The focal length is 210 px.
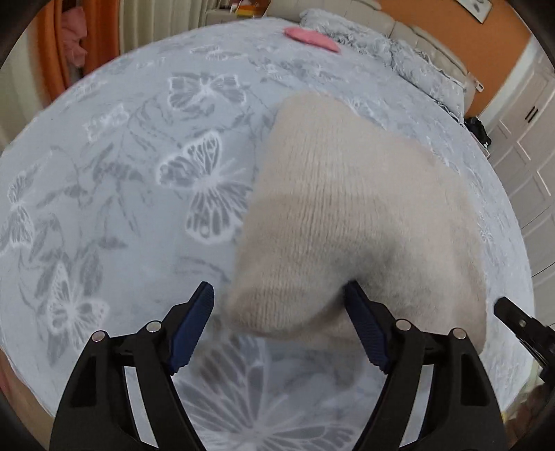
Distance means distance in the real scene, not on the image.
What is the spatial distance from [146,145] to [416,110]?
76.9 cm

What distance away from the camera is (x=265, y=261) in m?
0.089

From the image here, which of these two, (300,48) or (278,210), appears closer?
(278,210)

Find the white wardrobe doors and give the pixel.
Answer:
(527, 146)

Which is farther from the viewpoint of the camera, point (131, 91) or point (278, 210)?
point (131, 91)

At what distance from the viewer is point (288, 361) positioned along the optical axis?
124 millimetres

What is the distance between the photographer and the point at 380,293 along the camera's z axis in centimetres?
9.5

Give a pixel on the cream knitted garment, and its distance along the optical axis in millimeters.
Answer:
[347, 215], 88 millimeters

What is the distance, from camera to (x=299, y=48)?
0.515 meters

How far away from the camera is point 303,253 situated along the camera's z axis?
86 mm

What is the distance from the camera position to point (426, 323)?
0.096 metres

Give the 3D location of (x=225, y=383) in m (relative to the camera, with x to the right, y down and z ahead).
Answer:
(-0.033, 0.100, 0.106)

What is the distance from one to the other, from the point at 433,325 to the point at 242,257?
12.3 centimetres

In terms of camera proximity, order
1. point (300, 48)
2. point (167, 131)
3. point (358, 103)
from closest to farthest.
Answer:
point (167, 131) → point (358, 103) → point (300, 48)

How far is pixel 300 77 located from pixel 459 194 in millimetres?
351

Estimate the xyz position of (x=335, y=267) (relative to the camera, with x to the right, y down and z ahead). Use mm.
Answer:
(25, 18, 89)

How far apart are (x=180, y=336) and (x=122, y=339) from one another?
0.091ft

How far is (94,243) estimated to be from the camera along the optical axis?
0.397 ft

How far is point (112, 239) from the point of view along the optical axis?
0.128m

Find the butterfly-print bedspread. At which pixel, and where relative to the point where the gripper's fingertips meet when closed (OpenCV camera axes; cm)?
(114, 180), offset (-14.6, -7.5, 1.9)
